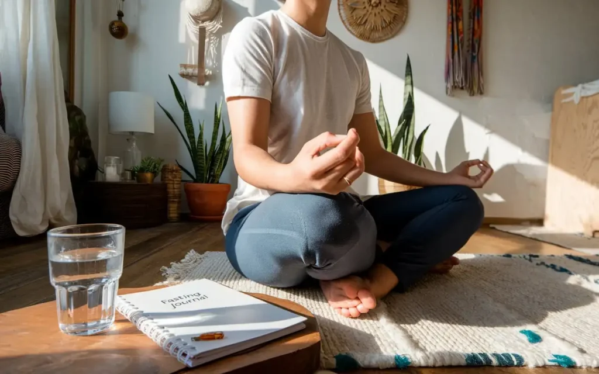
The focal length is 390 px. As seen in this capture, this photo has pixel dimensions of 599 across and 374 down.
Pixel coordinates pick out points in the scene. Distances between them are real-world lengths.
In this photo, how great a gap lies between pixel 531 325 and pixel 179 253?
1.07m

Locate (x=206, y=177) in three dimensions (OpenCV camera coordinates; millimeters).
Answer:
(-569, -59, 2371)

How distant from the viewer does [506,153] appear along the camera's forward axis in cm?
266

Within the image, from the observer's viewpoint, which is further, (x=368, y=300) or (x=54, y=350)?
(x=368, y=300)

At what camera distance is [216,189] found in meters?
2.32

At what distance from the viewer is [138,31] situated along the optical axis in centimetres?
256

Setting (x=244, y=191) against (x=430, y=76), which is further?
(x=430, y=76)

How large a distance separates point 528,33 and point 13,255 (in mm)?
3154

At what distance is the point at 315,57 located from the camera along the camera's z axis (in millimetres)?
913

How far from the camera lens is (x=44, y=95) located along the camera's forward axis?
5.73ft

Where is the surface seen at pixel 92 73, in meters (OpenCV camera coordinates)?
(-1.32, -0.72, 2.45)

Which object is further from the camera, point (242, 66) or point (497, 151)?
point (497, 151)

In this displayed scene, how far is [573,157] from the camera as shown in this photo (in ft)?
7.71

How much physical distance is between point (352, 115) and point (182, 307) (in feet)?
2.26

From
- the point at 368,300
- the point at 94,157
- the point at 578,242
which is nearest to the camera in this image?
the point at 368,300

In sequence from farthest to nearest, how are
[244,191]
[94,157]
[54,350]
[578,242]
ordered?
[94,157] > [578,242] > [244,191] > [54,350]

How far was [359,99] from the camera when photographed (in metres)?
1.08

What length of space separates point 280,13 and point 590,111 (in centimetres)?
214

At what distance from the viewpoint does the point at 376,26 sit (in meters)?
2.62

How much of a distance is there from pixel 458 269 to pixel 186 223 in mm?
1589

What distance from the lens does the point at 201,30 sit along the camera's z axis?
2541 millimetres

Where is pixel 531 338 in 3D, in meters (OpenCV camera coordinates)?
(0.39, 0.25, 0.65)

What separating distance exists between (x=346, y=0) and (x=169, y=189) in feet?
5.59
